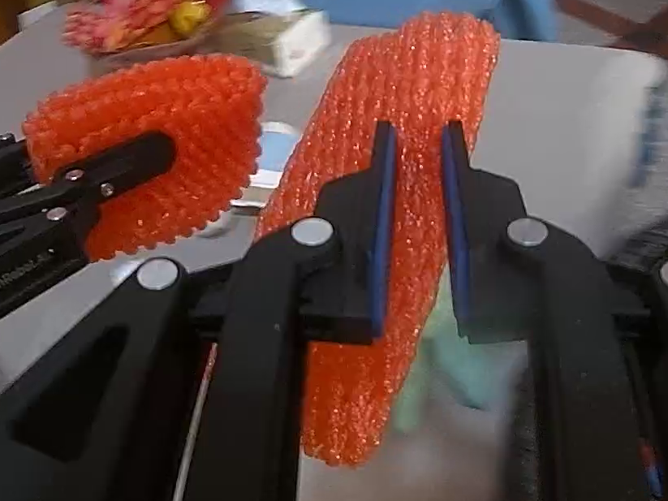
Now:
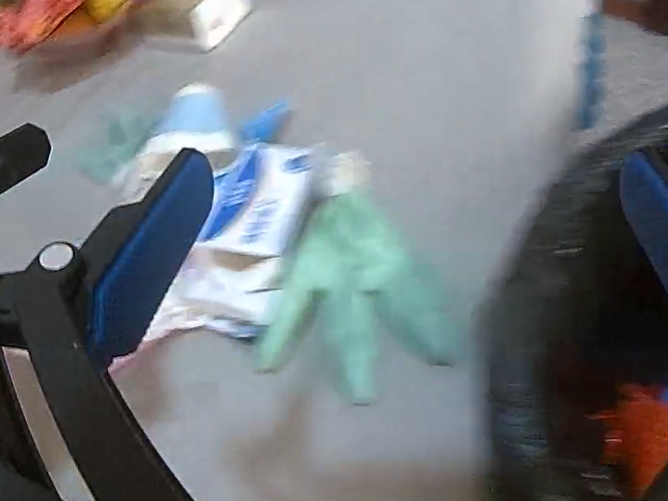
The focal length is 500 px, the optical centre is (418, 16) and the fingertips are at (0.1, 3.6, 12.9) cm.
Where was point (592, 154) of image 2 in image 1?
[635, 239]
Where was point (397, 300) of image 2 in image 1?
[445, 351]
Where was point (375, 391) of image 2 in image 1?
[415, 423]
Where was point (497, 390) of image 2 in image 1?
[516, 438]
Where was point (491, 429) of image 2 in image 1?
[507, 468]
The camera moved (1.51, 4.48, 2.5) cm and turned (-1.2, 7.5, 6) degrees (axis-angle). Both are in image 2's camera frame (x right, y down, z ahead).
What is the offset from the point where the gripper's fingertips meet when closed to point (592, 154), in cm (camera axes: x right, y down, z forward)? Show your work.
Match in image 1: (635, 239)
Lens distortion: too large to triangulate
Estimated depth: about 27.4 cm
Right of the camera: about 10.3 cm
Down from the camera: about 8.1 cm
Offset = (right, down, depth) - fingertips = (10.3, 8.1, 27.4) - (0.1, 3.6, 12.9) = (10.2, 4.5, 14.5) cm
Between the fingers? no
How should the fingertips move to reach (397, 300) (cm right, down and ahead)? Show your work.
Match in image 1: (445, 351)
Lens distortion: too large to triangulate
Estimated depth: about 23.2 cm
Right of the camera: about -1.1 cm
Down from the camera: about 15.0 cm
Offset = (right, down, depth) - fingertips = (-1.1, 15.0, 23.2) - (0.1, 3.6, 12.9) = (-1.2, 11.4, 10.3) cm
Between the fingers? no
